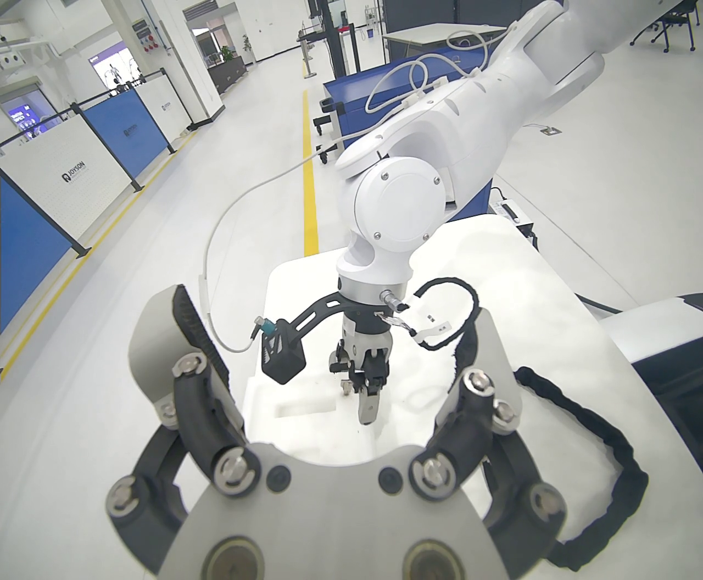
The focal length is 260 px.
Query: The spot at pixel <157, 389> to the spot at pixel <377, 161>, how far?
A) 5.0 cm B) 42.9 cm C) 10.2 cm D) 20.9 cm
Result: D
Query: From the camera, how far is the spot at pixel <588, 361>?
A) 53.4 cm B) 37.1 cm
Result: B
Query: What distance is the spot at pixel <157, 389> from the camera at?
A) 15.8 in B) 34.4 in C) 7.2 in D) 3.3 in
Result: D
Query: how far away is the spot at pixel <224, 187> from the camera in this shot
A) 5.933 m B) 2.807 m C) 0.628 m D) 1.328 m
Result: B
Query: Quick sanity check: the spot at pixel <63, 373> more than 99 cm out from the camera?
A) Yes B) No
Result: A
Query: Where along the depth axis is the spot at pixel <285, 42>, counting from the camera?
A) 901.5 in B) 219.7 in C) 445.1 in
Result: B
